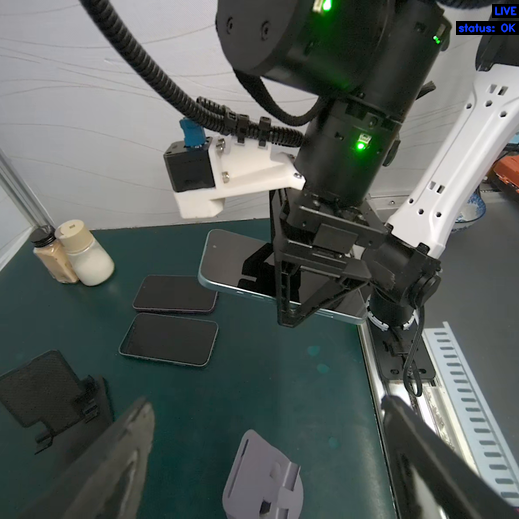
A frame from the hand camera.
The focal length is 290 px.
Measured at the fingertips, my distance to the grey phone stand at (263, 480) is 226 millimeters.
